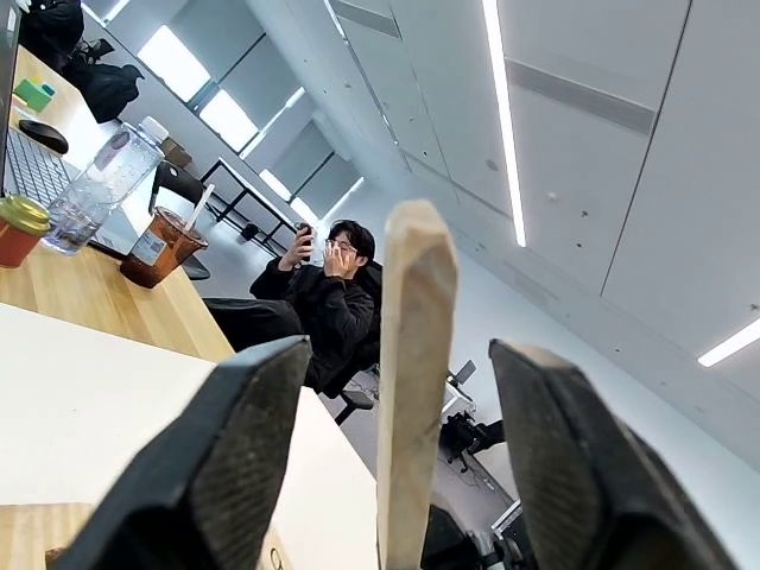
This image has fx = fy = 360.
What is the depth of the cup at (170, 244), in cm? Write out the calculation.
True size ≈ 12.9 cm
Opposite edges: (144, 286), (185, 222)
Apparent size = sqrt((185 - 144)^2 + (286 - 222)^2) = 76 px
Depth = focal length * true size / apparent size = 360 * 12.9 / 76 = 61.1 cm
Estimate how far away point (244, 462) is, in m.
0.065
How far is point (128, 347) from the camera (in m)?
0.441
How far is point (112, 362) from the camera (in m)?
0.401
